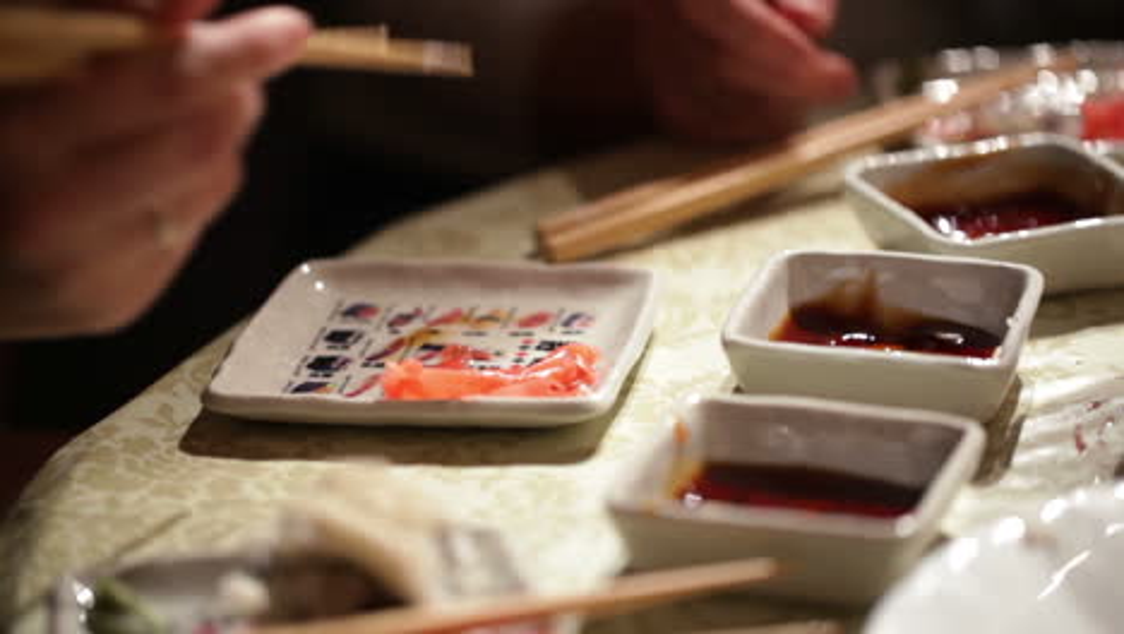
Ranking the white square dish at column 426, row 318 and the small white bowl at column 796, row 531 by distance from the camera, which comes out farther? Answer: The white square dish is the more distant one.
